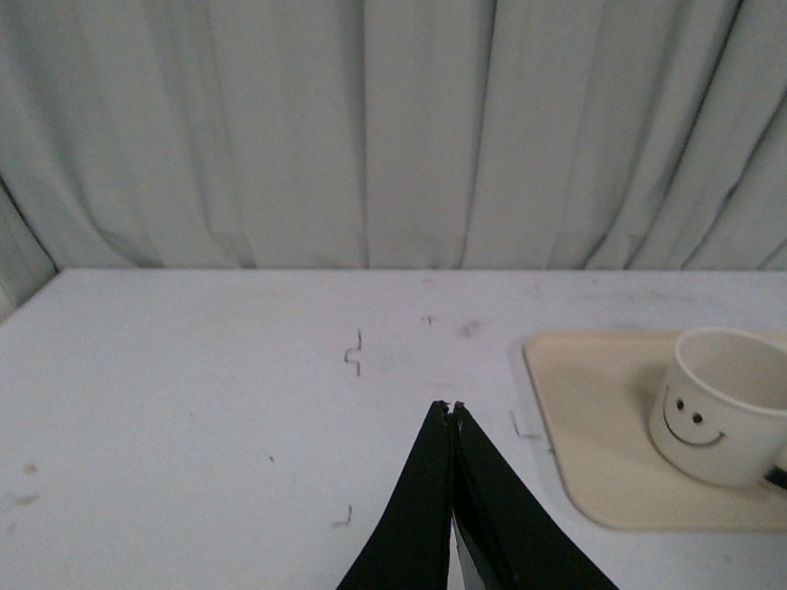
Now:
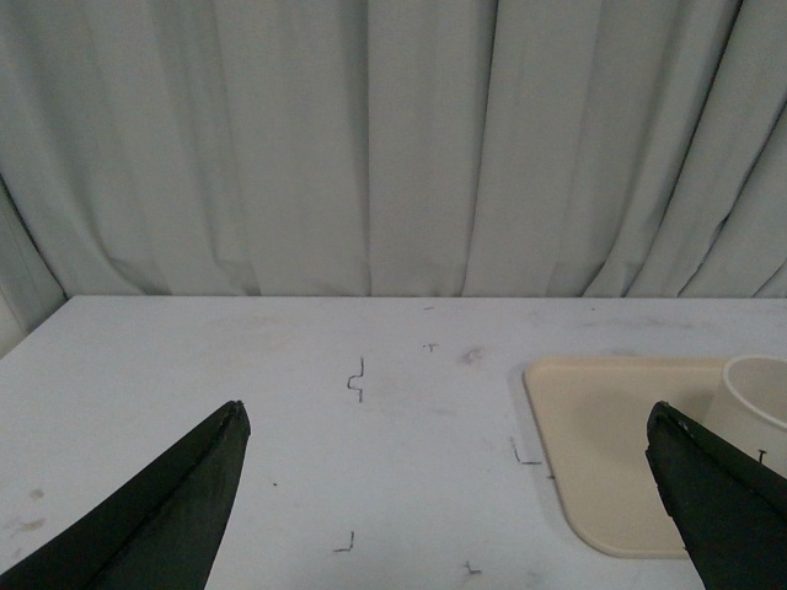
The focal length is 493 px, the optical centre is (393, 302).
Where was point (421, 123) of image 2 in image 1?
[420, 87]
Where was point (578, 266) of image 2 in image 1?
[580, 237]
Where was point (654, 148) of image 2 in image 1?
[662, 114]
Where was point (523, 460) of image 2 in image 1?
[522, 433]
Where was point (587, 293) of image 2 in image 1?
[589, 264]
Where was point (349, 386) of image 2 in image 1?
[347, 360]
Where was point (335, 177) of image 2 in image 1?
[330, 145]
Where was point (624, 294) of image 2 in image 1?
[627, 265]
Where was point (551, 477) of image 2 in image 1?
[551, 450]
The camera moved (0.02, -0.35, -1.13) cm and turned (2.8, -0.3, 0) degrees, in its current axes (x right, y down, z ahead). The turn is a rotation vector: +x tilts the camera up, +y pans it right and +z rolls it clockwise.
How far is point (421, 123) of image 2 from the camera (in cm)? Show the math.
Same point in image 1: (420, 87)
Lens distortion: small
Without the rotation = (420, 87) rotated by (-2.8, 0.3, 0) degrees = (422, 115)
Parallax in y = 115 − 123 = -8 px, too small to triangulate
Depth by eye ≈ 48.6 cm
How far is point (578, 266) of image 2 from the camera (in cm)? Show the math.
Same point in image 1: (580, 237)
Lens distortion: small
Without the rotation = (580, 237) rotated by (-2.8, 0.3, 0) degrees = (582, 261)
Parallax in y = 261 − 266 = -5 px, too small to triangulate
Depth by eye ≈ 60.7 cm
